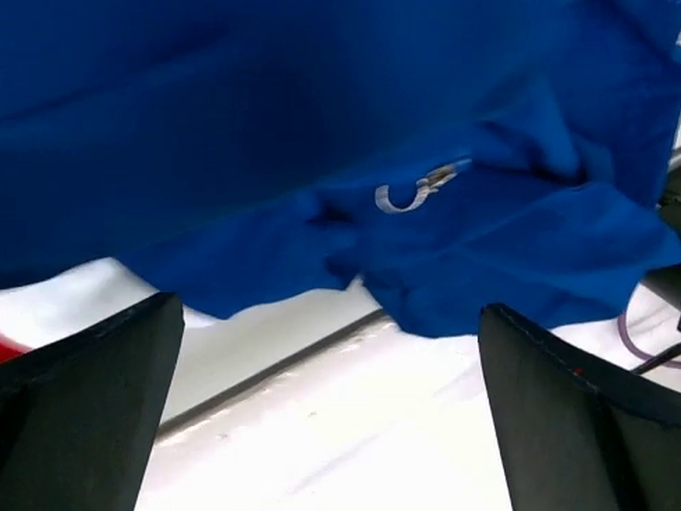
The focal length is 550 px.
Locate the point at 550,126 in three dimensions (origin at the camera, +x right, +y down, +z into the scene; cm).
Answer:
(8.7, -5.3, 22.2)

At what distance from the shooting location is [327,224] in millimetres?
237

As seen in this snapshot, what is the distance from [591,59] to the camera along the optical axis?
10.27 inches

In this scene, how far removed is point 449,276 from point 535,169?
0.07m

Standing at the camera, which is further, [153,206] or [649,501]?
[153,206]

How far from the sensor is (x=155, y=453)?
0.29 meters

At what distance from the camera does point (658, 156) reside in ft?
0.99

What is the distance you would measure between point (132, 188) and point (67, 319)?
79 millimetres

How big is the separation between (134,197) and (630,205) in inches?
8.15

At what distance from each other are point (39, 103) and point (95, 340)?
93 millimetres

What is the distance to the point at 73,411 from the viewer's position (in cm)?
9.5

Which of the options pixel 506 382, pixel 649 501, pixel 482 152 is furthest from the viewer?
pixel 482 152

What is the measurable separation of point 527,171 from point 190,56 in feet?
0.48

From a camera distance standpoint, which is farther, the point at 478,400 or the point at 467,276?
the point at 478,400

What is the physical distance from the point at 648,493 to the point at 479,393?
0.38 meters

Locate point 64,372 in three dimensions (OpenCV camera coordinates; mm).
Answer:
(-47, 20, 93)

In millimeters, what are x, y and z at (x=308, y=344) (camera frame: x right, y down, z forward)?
(-18, 50, 307)

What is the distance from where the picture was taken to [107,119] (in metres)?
0.17

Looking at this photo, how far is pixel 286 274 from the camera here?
24.0 cm

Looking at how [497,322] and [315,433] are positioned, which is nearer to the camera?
[497,322]

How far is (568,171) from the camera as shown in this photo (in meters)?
0.24

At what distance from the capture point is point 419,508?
50.6cm

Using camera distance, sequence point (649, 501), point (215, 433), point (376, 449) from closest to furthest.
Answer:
point (649, 501) < point (215, 433) < point (376, 449)
